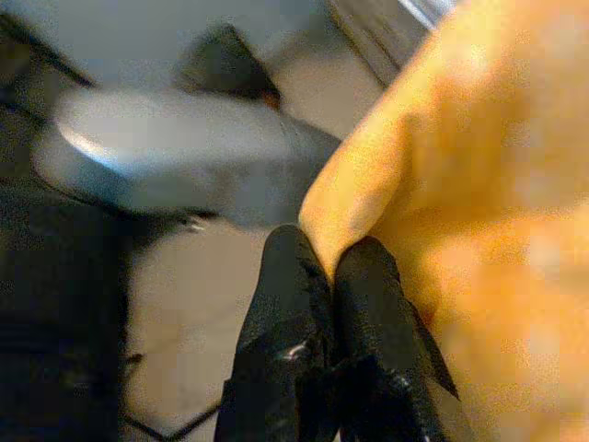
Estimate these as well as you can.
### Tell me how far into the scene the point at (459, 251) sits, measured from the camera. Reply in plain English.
About 9.1 cm from the camera.

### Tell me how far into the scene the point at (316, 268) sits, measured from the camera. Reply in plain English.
About 7.3 cm from the camera.

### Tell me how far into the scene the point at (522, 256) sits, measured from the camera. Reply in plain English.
About 8.8 cm from the camera.

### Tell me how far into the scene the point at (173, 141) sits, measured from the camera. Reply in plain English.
About 25.2 cm from the camera.

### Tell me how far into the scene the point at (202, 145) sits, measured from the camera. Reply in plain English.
About 25.9 cm from the camera.

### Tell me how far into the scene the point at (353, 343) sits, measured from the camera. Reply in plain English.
About 6.2 cm from the camera.

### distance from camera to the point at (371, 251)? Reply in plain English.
Close to 7.7 cm.

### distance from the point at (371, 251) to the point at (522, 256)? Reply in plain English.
approx 4.0 cm

